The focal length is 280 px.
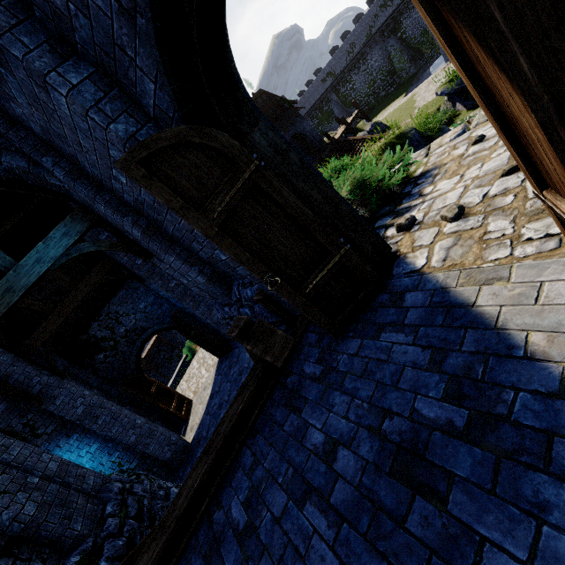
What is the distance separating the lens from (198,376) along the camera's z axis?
53.4 feet

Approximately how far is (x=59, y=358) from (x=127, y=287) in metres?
3.94

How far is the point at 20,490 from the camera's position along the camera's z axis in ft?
15.0

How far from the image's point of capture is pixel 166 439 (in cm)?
1081

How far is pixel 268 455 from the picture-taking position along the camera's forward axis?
2.82m

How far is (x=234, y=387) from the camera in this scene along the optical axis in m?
11.6

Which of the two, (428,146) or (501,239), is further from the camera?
(428,146)

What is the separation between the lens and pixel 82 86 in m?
2.50

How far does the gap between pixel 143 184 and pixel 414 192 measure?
3737mm

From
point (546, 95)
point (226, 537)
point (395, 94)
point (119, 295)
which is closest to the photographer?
point (546, 95)

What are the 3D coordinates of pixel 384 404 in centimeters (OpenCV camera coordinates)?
(78, 94, 217)

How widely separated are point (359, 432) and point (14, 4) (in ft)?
14.6

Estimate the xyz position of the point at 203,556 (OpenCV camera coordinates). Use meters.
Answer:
(-0.74, 2.57, 2.65)

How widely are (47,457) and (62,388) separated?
4.72 metres

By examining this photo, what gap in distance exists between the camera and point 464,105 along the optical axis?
1454 cm

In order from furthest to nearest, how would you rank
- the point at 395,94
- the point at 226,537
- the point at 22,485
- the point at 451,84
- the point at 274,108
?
1. the point at 395,94
2. the point at 274,108
3. the point at 451,84
4. the point at 22,485
5. the point at 226,537

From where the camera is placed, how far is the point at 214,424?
1092 cm

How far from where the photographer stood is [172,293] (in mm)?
11383

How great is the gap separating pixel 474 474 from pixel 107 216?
21.0 ft

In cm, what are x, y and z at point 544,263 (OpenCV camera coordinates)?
(176, -13, 190)

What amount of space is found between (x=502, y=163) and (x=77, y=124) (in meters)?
4.40

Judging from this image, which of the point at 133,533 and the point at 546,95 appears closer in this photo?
the point at 546,95

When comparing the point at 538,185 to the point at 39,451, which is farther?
the point at 39,451
